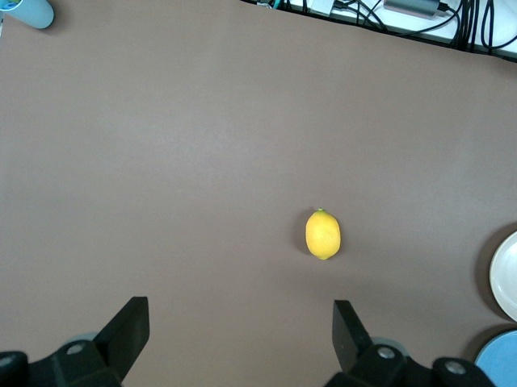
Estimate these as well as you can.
Is the lemon on the gripper's line, within 50mm? True or false? Answer: False
How much farther forward along the gripper's axis is the lemon than the fingertips? Answer: 390mm
